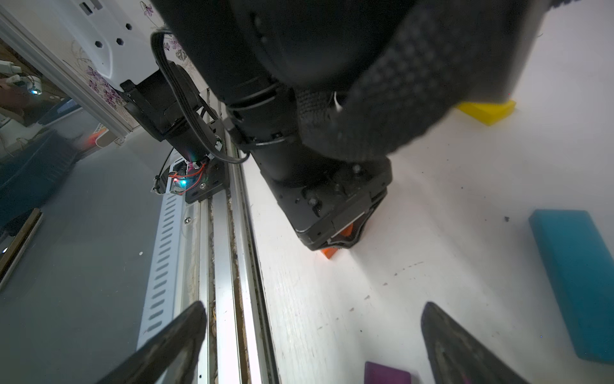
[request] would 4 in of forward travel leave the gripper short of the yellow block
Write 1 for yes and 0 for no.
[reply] 1
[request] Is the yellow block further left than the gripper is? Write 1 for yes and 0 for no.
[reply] 0
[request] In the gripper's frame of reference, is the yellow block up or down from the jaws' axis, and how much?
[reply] The up/down move of the end effector in its own frame that lines it up with the yellow block is 2.1 in up.
